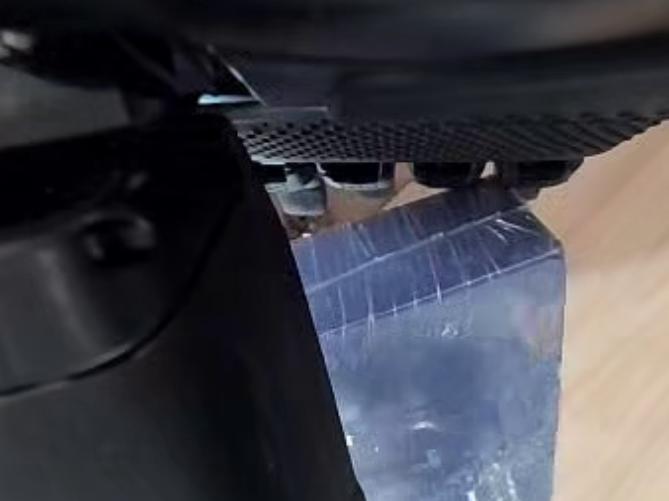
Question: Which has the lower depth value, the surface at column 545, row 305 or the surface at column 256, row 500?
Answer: The surface at column 256, row 500.

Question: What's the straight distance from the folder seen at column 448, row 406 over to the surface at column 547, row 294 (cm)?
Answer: Roughly 3.7 cm.

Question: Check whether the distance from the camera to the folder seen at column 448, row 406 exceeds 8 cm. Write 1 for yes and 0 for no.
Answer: 1

